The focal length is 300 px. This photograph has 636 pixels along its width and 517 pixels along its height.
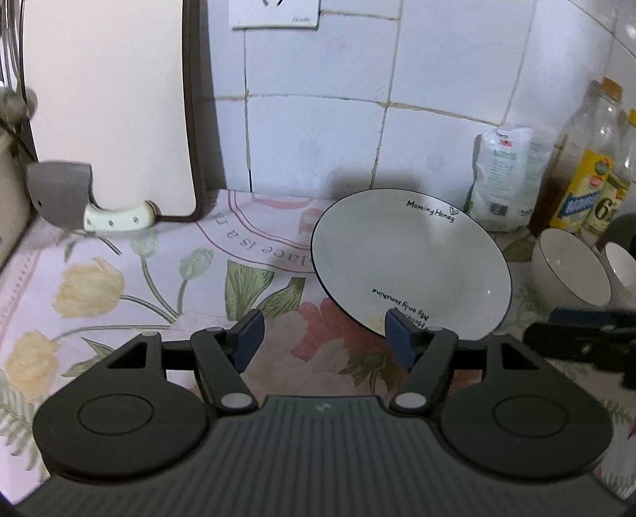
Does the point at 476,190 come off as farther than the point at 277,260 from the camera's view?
Yes

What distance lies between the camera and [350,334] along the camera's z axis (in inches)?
9.39

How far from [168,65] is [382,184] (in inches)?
11.07

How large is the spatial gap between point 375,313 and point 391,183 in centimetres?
18.4

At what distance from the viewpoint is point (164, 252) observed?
284mm

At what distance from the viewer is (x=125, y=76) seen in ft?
0.704

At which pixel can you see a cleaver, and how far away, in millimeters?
[80, 199], 283 millimeters

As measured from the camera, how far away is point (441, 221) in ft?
1.068

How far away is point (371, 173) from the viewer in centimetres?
35.1

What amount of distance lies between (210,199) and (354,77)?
0.216 metres

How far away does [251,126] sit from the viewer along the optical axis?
308 millimetres

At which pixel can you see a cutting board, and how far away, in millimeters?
[107, 103], 230 millimeters

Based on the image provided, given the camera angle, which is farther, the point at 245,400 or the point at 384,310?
the point at 384,310

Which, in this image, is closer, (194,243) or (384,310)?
(384,310)

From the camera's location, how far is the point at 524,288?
0.282 metres

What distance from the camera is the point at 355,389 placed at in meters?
0.204

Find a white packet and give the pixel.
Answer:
(505, 175)

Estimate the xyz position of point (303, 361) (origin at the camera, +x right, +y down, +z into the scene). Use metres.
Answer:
(-0.014, 0.090, 0.219)

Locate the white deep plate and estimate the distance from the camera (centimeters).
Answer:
(410,263), 30.1 centimeters

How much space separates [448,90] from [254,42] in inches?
8.23

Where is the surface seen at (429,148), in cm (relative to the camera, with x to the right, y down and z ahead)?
(12.9, -11.5, 32.2)
